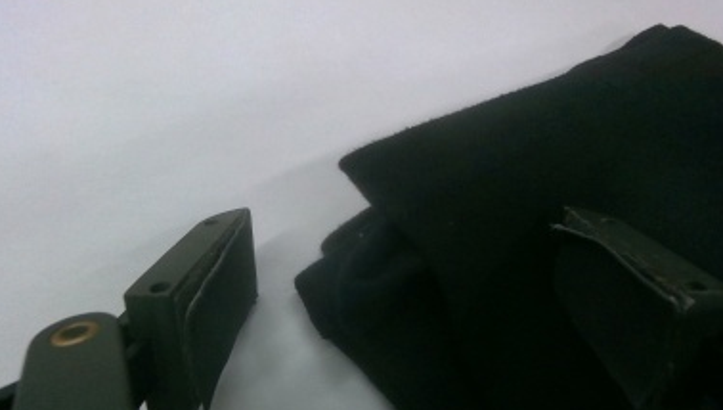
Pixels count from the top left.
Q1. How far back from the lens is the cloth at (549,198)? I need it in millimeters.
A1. 106 millimeters

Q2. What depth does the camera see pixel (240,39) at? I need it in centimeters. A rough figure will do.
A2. 15 centimeters

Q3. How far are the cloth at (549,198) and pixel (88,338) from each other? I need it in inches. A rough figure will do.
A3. 4 inches

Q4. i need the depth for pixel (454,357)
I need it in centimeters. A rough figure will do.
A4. 9 centimeters

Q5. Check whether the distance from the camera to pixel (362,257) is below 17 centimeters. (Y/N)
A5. Y

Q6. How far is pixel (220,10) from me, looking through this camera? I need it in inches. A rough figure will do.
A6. 6 inches

